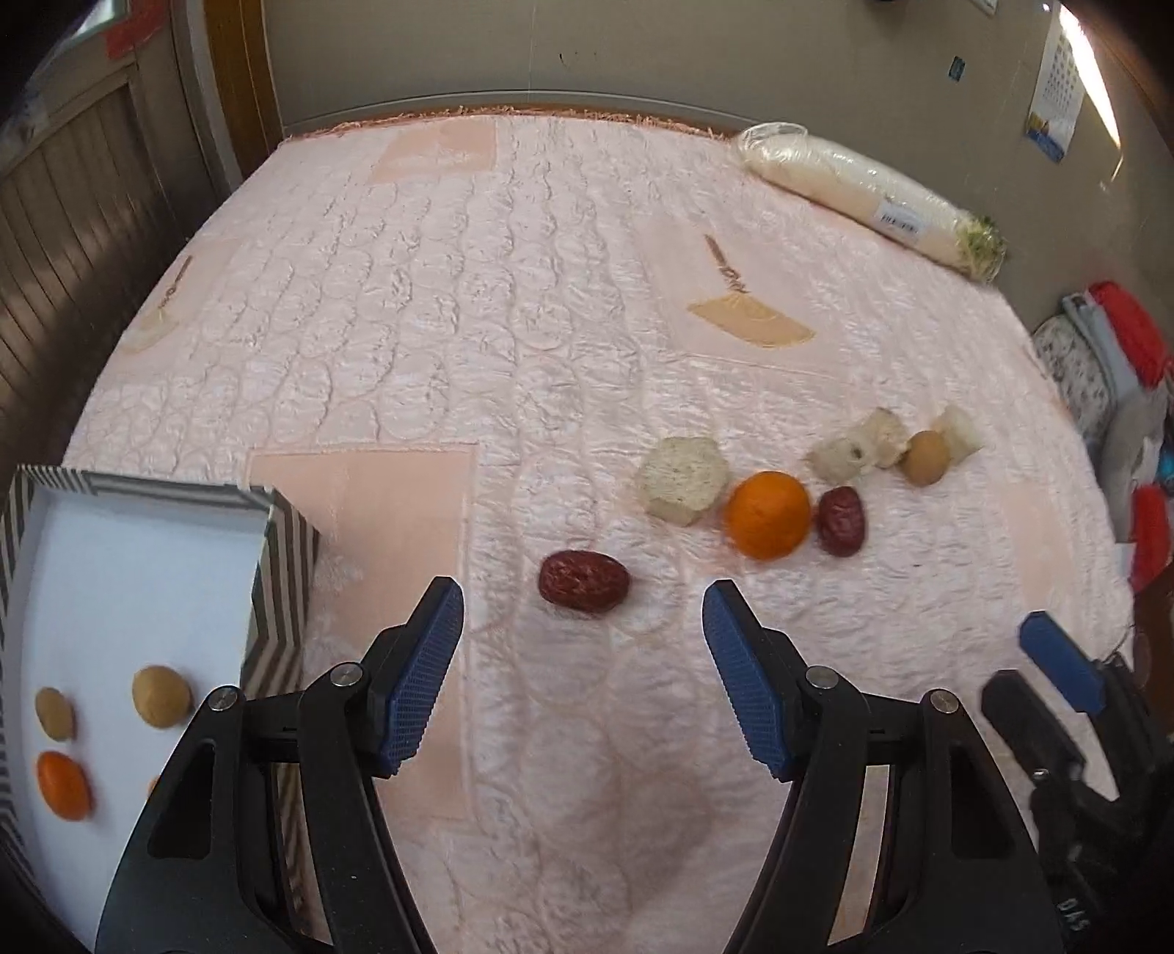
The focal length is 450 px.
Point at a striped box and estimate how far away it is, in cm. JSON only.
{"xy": [283, 573], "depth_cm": 11.6}
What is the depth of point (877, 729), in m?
0.060
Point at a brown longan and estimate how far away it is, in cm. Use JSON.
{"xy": [925, 459], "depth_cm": 16.8}
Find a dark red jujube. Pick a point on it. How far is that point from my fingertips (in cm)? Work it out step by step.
Where the fingertips would meet: at (579, 597), depth ≈ 13.1 cm
Dark red jujube: at (584, 581), depth ≈ 13.3 cm
Forward = object depth - fingertip depth = 13.3 - 13.1 = 0.2 cm
Right of the fingertips ≈ 0.2 cm
Down from the fingertips ≈ -0.4 cm
Total distance = sqrt(forward^2 + right^2 + down^2) = sqrt(0.2^2 + 0.2^2 + (-0.4)^2) = 0.5 cm
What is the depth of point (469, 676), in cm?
12.8
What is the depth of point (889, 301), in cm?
26.0
